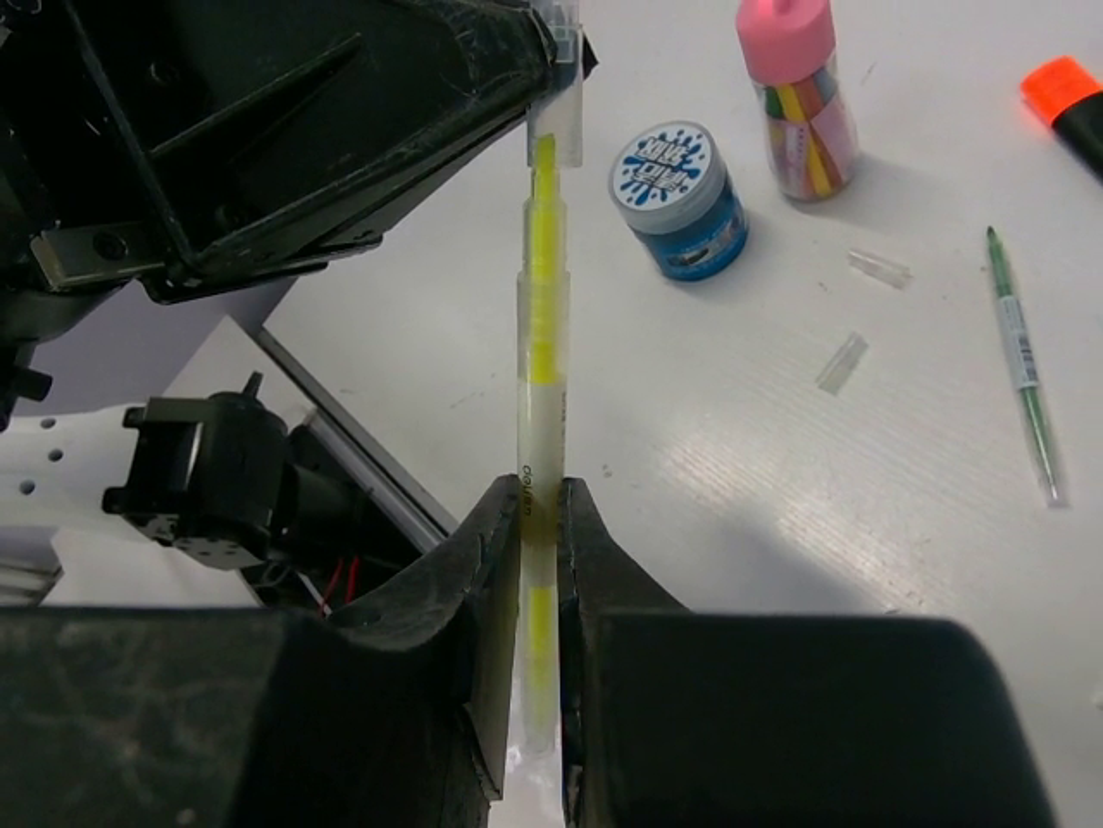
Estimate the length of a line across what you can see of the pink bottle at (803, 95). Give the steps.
True size ≈ 3.7 cm
Opposite edges: (762, 104), (838, 88)
Size in the image = √((838 - 762)² + (104 - 88)²) = 78 px
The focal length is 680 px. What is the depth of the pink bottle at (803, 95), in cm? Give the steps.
Distance = focal length · true size / size in the image = 680 · 3.7 / 78 = 32.3 cm
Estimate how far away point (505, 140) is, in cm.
55.9
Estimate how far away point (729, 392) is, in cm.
37.7
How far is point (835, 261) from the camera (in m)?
0.38
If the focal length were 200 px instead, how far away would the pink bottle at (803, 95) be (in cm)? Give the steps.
Distance = focal length · true size / size in the image = 200 · 3.7 / 78 = 9.5 cm
